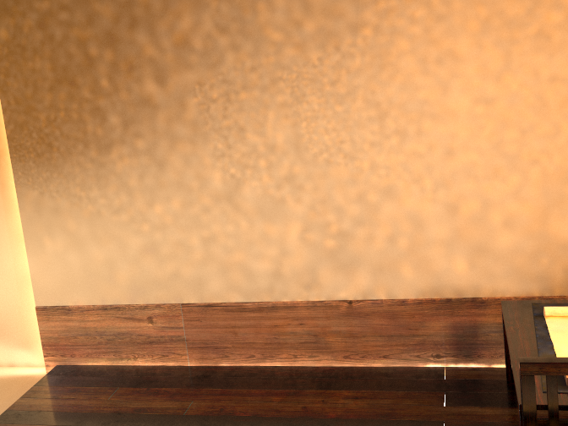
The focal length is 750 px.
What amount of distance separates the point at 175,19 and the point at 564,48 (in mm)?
1645

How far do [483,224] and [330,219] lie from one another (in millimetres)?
655

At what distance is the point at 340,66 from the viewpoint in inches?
126

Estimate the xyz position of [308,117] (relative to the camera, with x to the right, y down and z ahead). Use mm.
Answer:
(109, -423, 3289)

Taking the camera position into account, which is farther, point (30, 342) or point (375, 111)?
point (30, 342)

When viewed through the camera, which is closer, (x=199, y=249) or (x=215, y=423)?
(x=215, y=423)

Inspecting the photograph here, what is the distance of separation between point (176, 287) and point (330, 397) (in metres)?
0.92

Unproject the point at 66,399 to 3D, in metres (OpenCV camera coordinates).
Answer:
(-1.01, 0.86, 3.49)

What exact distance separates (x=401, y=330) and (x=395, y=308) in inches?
4.1

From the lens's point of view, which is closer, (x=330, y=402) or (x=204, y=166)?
(x=330, y=402)

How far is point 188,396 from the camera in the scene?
339cm

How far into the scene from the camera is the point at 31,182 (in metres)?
3.67

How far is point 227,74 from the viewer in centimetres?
332

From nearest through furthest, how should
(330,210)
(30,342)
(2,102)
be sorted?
(330,210)
(2,102)
(30,342)

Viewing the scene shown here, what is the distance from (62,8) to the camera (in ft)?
11.2

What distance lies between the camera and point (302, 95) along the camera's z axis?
129 inches

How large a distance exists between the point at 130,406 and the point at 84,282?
0.72 meters

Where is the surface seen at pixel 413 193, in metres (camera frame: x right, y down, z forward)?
(0.56, -0.08, 3.28)

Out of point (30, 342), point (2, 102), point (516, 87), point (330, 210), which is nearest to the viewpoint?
point (516, 87)

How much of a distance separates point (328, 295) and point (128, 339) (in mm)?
1044

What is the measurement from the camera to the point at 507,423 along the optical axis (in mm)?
2924

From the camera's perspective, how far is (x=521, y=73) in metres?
3.06

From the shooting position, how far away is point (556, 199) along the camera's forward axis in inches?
124
